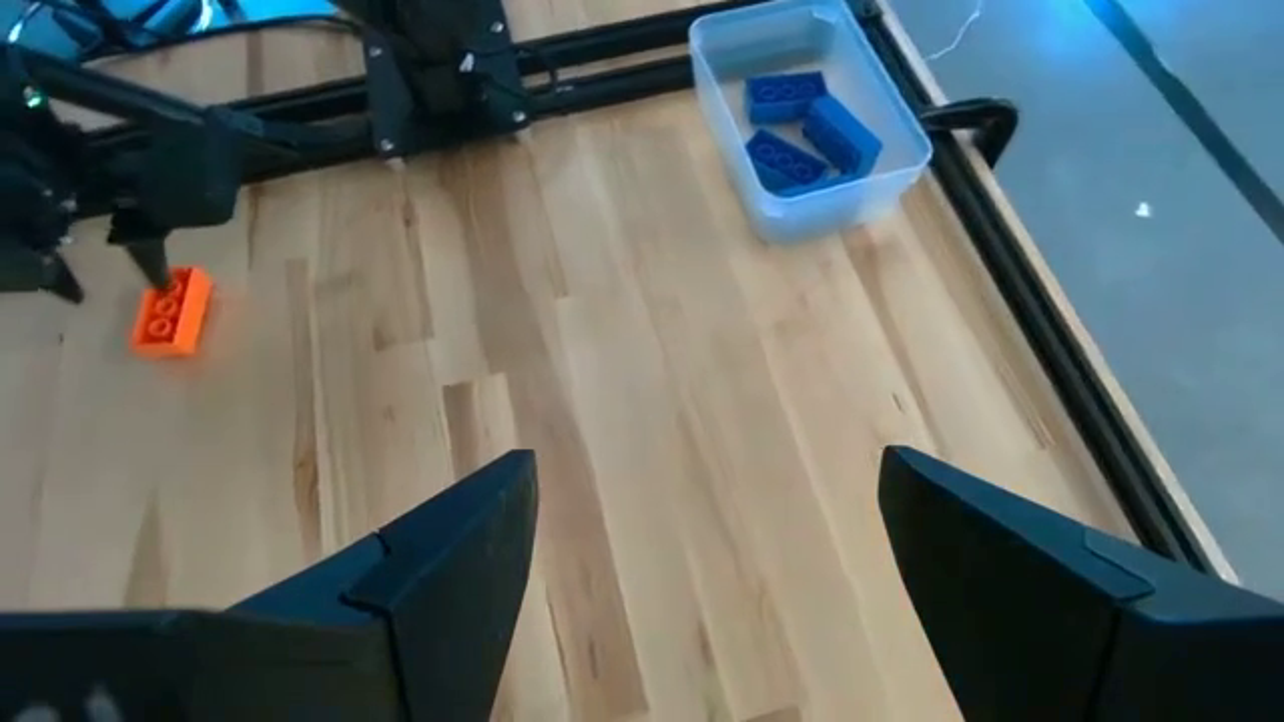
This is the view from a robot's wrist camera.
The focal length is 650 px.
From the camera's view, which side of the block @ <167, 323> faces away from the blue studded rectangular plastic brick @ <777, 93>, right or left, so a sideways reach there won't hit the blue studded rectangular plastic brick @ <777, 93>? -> left
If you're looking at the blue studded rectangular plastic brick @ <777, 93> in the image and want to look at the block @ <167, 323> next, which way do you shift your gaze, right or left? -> left
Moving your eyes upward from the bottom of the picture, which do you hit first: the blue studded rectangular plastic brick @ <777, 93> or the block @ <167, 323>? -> the block
